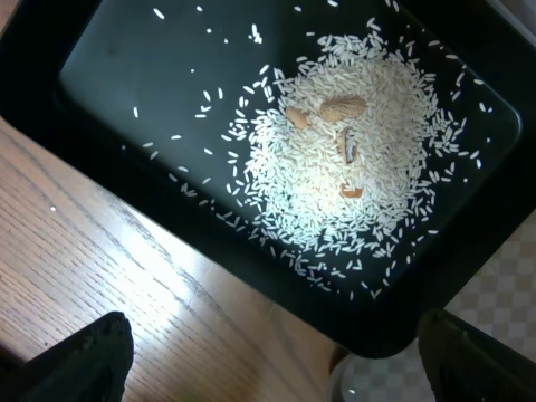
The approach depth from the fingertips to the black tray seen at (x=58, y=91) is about 14.9 centimeters.
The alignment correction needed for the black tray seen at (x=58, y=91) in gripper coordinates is 12.6 centimeters to the left and 3.7 centimeters up.
